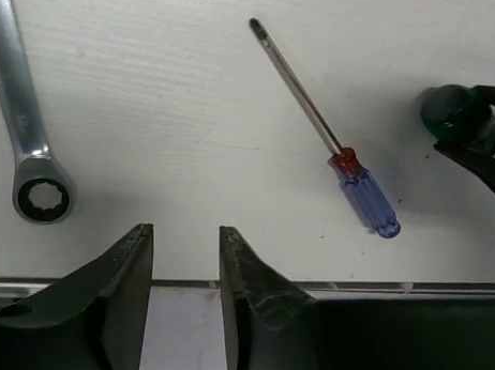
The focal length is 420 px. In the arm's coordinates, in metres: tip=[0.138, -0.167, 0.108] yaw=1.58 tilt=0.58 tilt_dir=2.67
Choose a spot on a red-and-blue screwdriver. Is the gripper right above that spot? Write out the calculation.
Red-and-blue screwdriver: pixel (343, 163)
Spot straight below the gripper: (141, 156)
Error right in the image ≈ 0.123 m
Error up in the image ≈ -0.010 m
Image right, in the arm's axes = (cos(yaw), sin(yaw)) = (cos(1.58), sin(1.58)) = (-0.009, 1.000)
Image up, in the arm's axes = (-sin(yaw), cos(yaw)) = (-1.000, -0.009)
Move = error right · image right + error up · image up = 0.123 · (-0.009, 1.000) + (-0.010) · (-1.000, -0.009) = (0.009, 0.123) m
New position = tip + move = (0.138, -0.167) + (0.009, 0.123) = (0.147, -0.044) m
Distance to move = √(0.009² + 0.123²) = 0.123 m
Lined up (within 0.02 m)? 0.123 ≥ 0.02, so no
